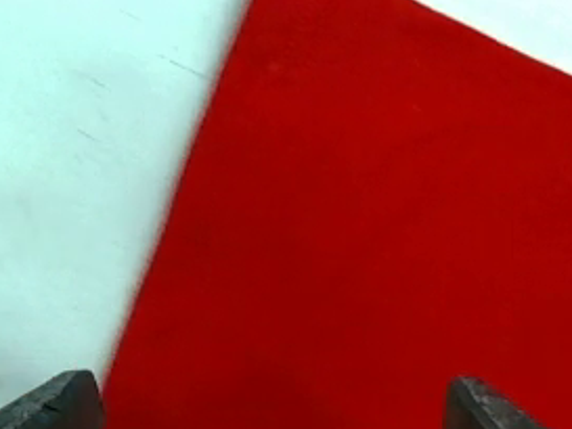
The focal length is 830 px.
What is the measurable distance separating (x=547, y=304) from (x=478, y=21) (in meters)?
0.083

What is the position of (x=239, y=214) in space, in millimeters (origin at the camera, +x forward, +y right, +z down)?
(215, -12, 0)

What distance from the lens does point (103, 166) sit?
21.4cm

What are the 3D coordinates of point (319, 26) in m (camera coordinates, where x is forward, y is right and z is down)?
(0.230, 0.009, -0.051)

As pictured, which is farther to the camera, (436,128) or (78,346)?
(436,128)

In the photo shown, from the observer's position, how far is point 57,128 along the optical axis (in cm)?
21.5

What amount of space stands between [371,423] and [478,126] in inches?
3.45

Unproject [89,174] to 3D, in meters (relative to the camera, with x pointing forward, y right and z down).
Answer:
(0.213, -0.050, -0.010)

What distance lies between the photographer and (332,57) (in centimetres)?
22.9

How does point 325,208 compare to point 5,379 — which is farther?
point 325,208

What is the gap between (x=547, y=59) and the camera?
0.792 feet

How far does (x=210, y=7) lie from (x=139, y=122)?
0.038 meters

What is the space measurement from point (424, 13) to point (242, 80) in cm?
5.6

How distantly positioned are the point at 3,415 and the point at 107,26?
0.432ft

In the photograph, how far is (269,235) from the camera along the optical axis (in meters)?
0.215

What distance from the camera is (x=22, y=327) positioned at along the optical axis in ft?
0.662

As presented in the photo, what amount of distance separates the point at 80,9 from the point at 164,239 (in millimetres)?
66

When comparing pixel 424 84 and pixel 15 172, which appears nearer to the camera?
pixel 15 172

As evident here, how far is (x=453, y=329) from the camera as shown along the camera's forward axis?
0.713 ft

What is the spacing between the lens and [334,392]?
20.8 centimetres

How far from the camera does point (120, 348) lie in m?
0.203
